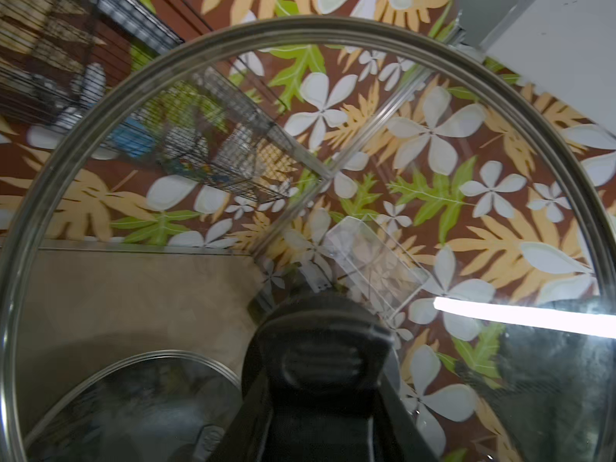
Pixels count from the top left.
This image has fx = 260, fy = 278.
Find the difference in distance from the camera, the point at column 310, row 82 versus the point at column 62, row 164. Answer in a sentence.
Taking the point at column 62, row 164 as the reference, the point at column 310, row 82 is farther away by 45.0cm.

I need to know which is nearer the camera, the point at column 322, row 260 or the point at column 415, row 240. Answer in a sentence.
Between the point at column 415, row 240 and the point at column 322, row 260, the nearer to the camera turns out to be the point at column 415, row 240.

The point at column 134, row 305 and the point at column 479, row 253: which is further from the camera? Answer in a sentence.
Checking the point at column 134, row 305 against the point at column 479, row 253, the farther from the camera turns out to be the point at column 479, row 253.

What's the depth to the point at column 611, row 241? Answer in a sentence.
The point at column 611, row 241 is at a depth of 11.5cm.

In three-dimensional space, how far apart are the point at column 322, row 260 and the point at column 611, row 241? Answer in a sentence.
Between the point at column 322, row 260 and the point at column 611, row 241, the distance is 77.7cm.

